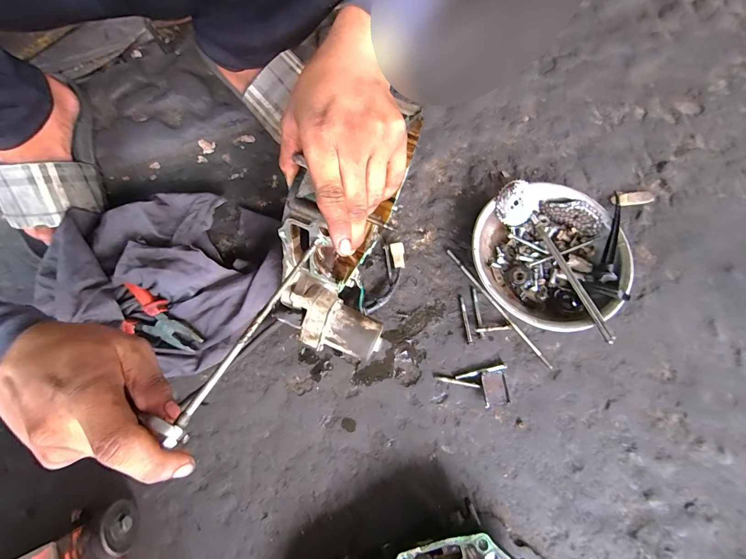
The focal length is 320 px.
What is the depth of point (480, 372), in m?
0.413
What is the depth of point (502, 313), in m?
0.440
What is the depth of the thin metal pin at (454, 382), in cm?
41.0
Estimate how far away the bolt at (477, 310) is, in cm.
43.7
